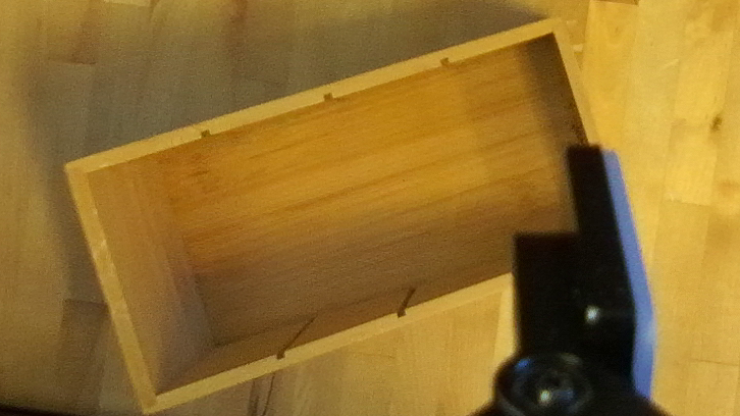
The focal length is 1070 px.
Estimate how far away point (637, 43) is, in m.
0.61
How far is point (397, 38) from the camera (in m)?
0.62
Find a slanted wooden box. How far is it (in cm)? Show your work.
Position in the image: (297, 222)
Edges: (103, 290), (589, 138)
Size in the image = sqrt((589 - 103)^2 + (290 - 138)^2) = 509 px
Real size ≈ 26.5 cm
Distance from the camera = focal length * real size / size in the image = 1070 * 26.5 / 509 = 55.7 cm
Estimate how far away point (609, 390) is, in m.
0.10
